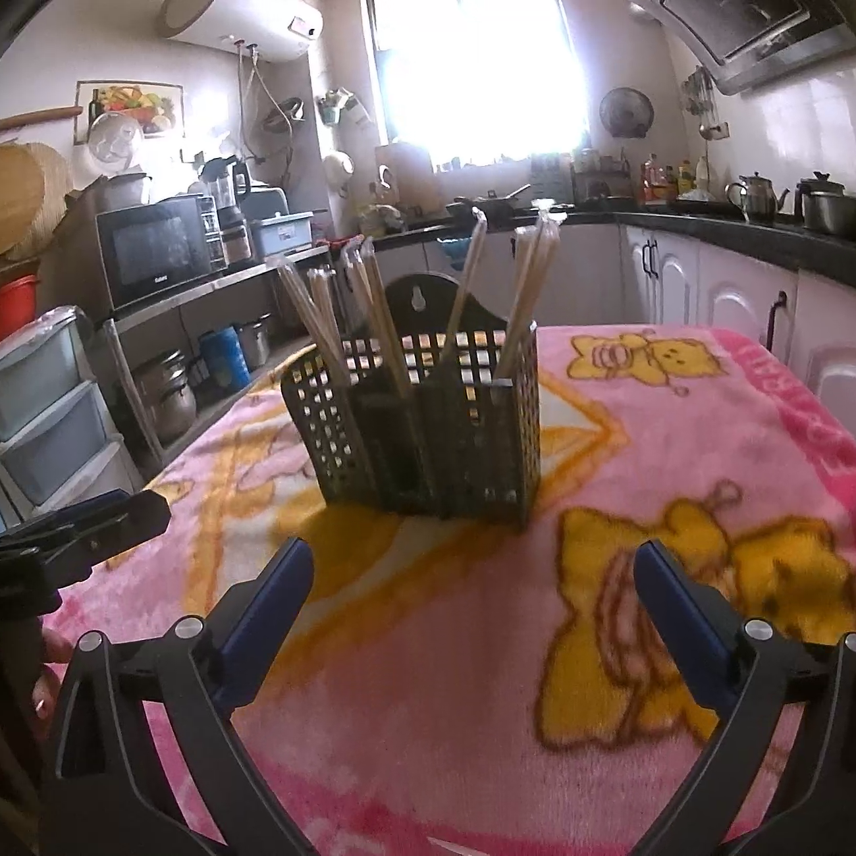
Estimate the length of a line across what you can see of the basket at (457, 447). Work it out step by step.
Physical size: about 17.8 cm
Edges: (402, 513), (425, 273)
Size in pixels = sqrt((425 - 402)^2 + (513 - 273)^2) = 241 px
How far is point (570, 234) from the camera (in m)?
1.470
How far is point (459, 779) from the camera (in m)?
0.130
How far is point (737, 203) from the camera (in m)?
0.768
